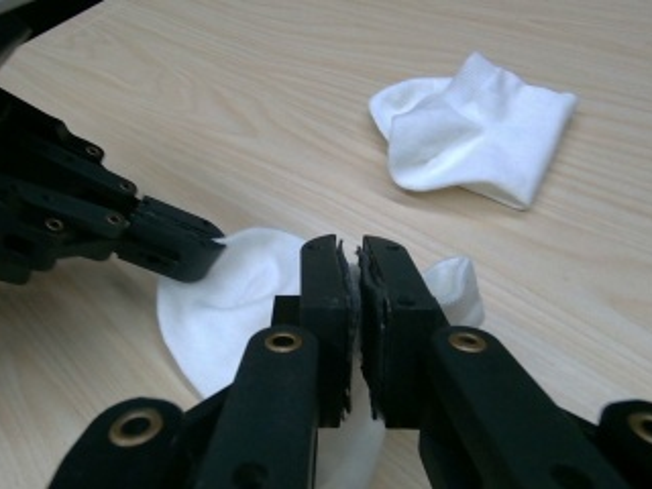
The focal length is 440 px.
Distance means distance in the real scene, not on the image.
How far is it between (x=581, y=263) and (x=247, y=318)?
0.143 m

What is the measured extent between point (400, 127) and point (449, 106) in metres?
0.033

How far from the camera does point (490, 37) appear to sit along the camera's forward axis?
0.990 feet

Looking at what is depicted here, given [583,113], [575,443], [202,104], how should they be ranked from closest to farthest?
[575,443]
[583,113]
[202,104]

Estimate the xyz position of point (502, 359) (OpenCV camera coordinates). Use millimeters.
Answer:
(25, 16, 64)

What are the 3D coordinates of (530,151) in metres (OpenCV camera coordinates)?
(0.097, -0.044, 0.214)

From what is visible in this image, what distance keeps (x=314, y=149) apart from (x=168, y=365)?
0.141 m

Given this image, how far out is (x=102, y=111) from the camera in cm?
31.2

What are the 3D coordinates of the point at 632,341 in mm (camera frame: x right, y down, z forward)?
(114, 36, 167)

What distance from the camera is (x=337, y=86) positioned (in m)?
0.291

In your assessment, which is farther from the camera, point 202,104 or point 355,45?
point 355,45

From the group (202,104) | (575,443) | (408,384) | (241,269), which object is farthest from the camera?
(202,104)

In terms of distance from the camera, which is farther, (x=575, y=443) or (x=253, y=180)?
(x=253, y=180)

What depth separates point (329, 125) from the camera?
0.877ft

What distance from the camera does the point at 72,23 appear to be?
41.5cm

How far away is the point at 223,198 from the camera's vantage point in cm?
24.1

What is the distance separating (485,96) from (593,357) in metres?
0.136

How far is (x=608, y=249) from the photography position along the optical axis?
0.192m

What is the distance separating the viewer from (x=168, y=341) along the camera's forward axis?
184 mm

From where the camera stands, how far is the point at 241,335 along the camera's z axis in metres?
0.182

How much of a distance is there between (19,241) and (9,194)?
1.9 cm

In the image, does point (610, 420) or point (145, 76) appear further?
point (145, 76)

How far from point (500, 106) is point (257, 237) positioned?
142mm
